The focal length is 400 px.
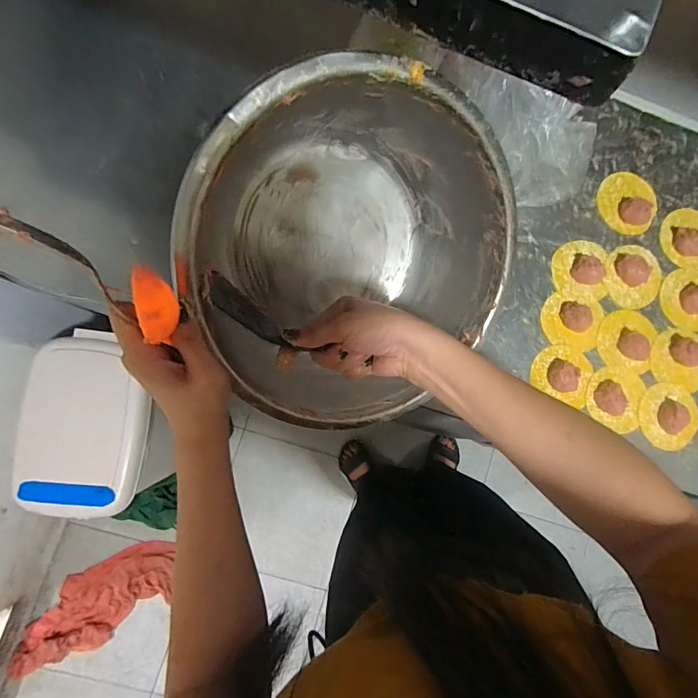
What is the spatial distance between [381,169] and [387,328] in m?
0.201

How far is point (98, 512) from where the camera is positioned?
0.832m

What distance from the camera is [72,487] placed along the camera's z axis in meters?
0.854

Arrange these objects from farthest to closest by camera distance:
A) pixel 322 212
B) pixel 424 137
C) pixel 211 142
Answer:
pixel 322 212
pixel 424 137
pixel 211 142

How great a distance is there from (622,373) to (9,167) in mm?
935

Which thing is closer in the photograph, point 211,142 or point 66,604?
point 211,142

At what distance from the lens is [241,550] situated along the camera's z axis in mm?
333

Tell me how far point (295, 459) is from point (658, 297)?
3.450 ft

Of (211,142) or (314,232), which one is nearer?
(211,142)

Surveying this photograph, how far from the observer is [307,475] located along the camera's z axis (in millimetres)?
1278

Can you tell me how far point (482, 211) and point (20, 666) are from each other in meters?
1.622

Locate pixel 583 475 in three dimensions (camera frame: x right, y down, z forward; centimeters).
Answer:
(15.8, 8.5, 25.2)

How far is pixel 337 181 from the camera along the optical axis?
0.412m

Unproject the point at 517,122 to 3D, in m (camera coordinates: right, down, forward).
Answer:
(0.166, -0.220, 0.395)

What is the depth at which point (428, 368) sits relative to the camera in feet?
1.032

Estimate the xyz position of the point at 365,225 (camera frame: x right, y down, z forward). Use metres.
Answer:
(0.020, -0.133, 0.444)

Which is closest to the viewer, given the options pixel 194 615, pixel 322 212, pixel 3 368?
pixel 194 615

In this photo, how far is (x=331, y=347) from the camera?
344mm

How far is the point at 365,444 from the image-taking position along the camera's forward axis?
1259 millimetres

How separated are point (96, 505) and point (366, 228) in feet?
2.594

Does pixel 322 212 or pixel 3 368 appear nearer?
pixel 322 212

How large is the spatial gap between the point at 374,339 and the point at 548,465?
0.158m

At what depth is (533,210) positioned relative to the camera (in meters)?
0.513
